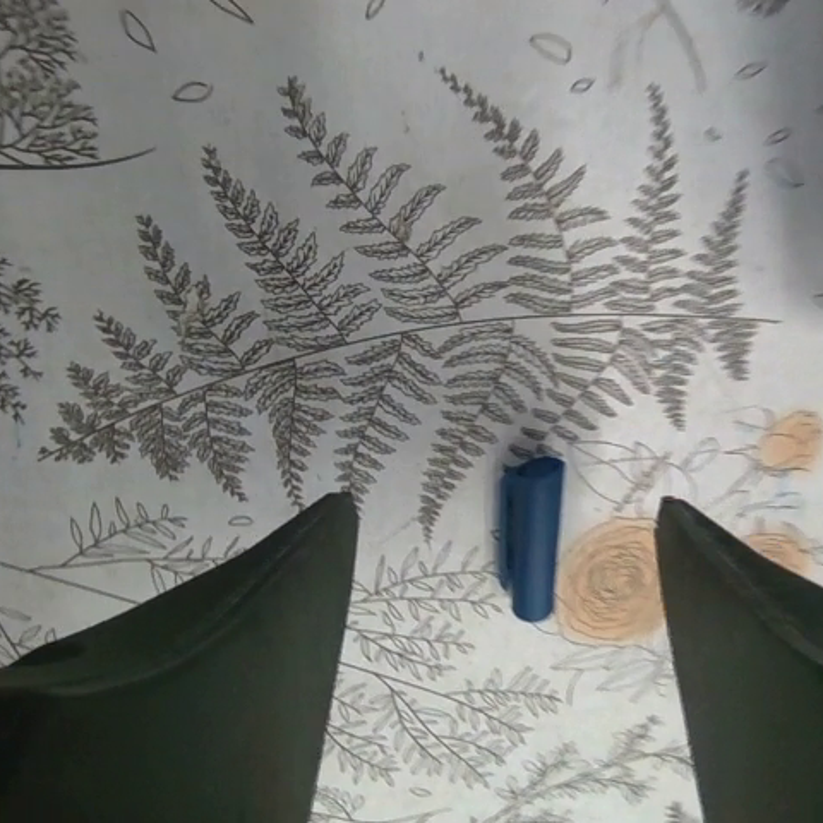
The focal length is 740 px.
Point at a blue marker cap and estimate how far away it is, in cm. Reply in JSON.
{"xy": [534, 479], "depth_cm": 16.8}
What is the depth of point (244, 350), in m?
0.15
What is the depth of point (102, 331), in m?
0.14
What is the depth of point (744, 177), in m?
0.16
